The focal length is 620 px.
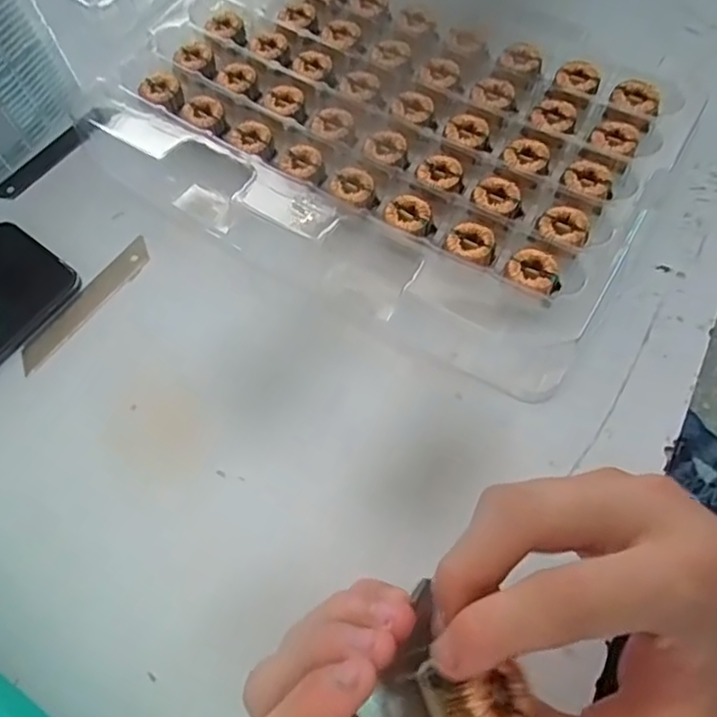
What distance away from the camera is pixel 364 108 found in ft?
1.273

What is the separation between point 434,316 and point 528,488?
0.160 meters

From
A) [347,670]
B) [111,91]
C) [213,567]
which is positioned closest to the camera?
[347,670]

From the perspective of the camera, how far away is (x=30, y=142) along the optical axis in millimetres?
403

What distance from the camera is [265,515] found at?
316 mm

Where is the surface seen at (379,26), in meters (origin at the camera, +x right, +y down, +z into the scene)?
(0.015, -0.234, 0.423)

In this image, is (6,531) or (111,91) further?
(111,91)

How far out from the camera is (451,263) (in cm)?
34.0

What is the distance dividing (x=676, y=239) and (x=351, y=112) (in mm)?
211

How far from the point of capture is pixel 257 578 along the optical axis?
0.308 meters

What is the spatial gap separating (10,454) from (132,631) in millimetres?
115

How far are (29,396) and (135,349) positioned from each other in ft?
0.205

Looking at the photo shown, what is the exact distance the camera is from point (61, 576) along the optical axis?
0.991 feet

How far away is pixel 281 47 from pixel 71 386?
0.258m

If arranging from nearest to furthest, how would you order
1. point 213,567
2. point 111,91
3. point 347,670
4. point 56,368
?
point 347,670, point 213,567, point 56,368, point 111,91

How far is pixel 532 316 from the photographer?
334mm

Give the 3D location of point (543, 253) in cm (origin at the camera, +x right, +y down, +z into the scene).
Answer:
(9.9, -5.7, 33.5)

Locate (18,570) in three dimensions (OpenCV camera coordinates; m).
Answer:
(-0.163, 0.101, 0.302)

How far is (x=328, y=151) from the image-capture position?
14.88 inches

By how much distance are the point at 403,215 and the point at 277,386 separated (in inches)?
4.73

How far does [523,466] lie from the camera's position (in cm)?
31.8

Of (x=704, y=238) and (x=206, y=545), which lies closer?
(x=206, y=545)

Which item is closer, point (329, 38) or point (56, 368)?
point (56, 368)
